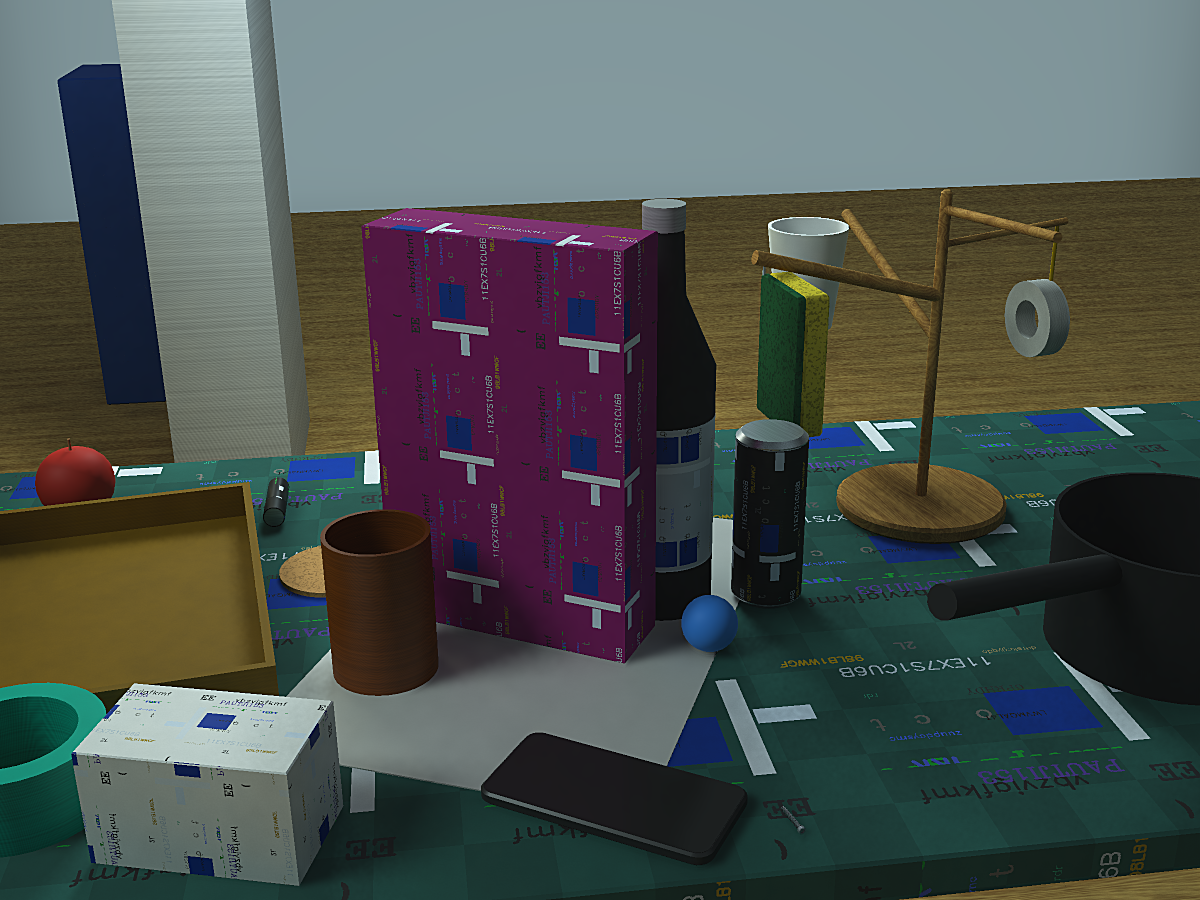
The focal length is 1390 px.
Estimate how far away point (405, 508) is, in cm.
99.5
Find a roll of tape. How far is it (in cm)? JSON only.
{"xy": [1048, 318], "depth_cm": 113.4}
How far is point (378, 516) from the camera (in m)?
0.96
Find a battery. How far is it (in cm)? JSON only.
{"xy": [276, 502], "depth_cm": 118.1}
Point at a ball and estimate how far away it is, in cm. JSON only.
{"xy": [709, 623], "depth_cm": 95.7}
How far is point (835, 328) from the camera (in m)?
3.90
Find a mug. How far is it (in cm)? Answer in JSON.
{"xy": [380, 601], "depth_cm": 90.4}
